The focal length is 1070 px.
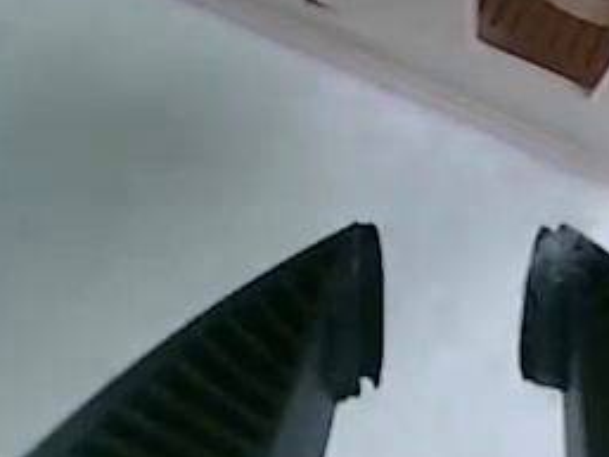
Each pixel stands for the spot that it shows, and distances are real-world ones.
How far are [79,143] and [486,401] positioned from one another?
108 millimetres

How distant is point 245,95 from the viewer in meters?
0.246

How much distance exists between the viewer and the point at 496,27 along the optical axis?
170mm

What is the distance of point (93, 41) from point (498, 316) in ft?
0.368

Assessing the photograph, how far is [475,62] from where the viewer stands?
0.193 metres

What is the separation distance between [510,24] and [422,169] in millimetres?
73

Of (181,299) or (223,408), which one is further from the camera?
(181,299)

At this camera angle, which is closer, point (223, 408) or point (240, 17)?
point (223, 408)

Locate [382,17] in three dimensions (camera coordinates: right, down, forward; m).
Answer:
(0.014, -0.038, 0.192)

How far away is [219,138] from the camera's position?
24.5cm

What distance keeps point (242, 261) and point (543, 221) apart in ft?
0.219

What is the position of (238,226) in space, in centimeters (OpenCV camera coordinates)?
(-1.5, -0.1, 24.2)

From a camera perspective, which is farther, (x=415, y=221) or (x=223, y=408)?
(x=415, y=221)

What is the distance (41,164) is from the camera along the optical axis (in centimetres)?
25.1

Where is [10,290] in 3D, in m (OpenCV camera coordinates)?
(-0.064, 0.013, 0.248)

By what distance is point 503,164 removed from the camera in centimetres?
23.4

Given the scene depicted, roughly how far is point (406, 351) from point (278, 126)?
0.189ft

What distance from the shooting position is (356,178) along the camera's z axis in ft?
0.786

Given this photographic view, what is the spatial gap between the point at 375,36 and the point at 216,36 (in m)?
0.053

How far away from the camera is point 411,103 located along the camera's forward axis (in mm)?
239

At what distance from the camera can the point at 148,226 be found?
0.805ft
